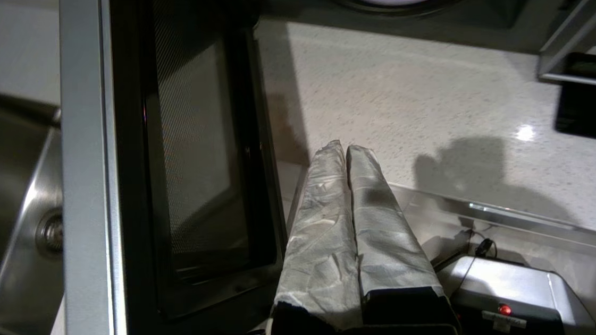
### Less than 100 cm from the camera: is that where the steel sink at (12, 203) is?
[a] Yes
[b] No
[a] Yes

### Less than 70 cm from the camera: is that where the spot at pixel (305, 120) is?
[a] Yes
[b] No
[a] Yes

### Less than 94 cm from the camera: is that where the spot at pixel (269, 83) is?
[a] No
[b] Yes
[b] Yes

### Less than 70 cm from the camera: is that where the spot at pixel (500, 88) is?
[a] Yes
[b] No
[a] Yes

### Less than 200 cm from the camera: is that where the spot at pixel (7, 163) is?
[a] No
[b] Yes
[b] Yes

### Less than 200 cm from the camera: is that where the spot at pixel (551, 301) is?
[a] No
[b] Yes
[b] Yes

